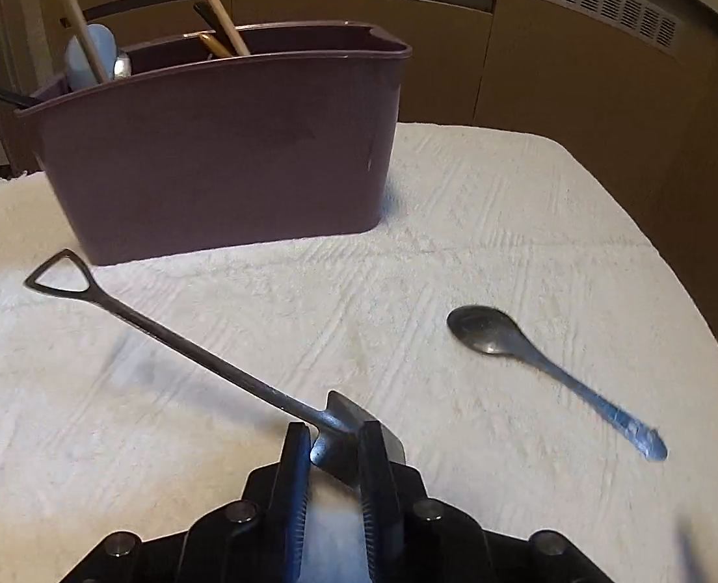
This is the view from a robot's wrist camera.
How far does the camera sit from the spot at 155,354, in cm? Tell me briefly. The camera sees the spot at 155,354 at a depth of 16.3 centimeters.
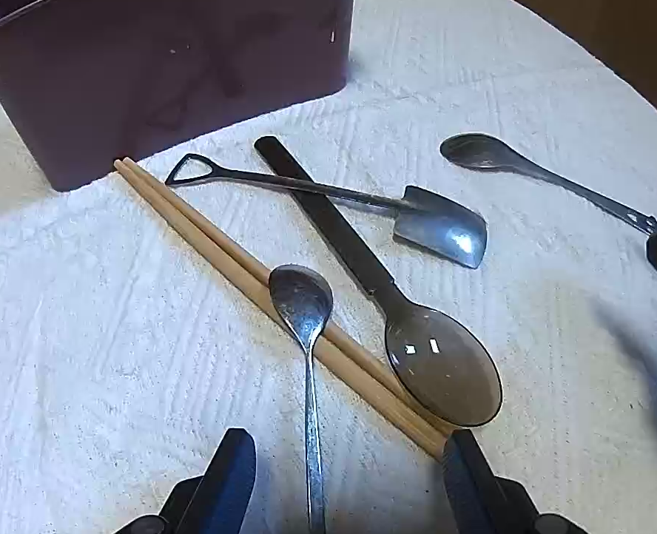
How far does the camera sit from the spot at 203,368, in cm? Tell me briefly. The camera sees the spot at 203,368 at a depth of 15.8 centimeters.
